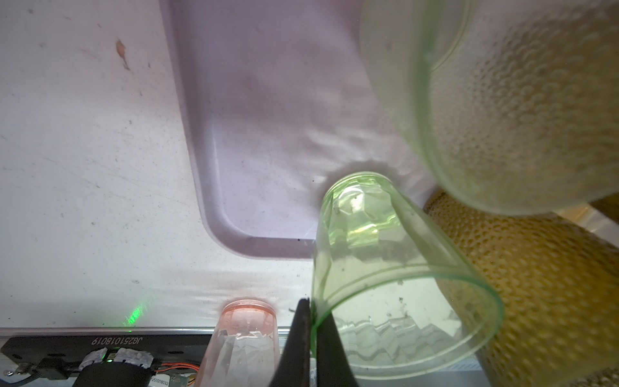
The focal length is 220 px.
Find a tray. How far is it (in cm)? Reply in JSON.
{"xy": [287, 124], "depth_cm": 11.5}
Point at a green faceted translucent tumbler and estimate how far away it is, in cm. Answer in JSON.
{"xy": [394, 342], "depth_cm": 11.2}
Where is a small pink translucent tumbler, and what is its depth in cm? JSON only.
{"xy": [241, 356], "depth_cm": 17.3}
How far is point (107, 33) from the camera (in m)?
0.091
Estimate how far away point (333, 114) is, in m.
0.114
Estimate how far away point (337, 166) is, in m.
0.131
